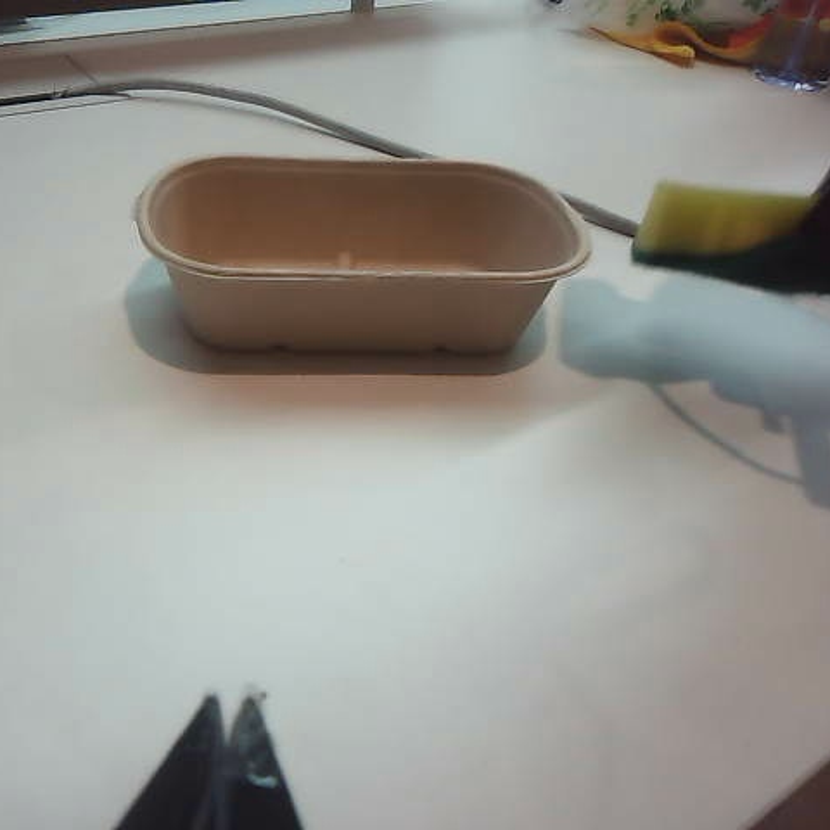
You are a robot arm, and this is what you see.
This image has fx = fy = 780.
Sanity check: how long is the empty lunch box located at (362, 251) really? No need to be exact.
171mm
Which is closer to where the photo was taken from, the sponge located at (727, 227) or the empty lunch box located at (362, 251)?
The sponge
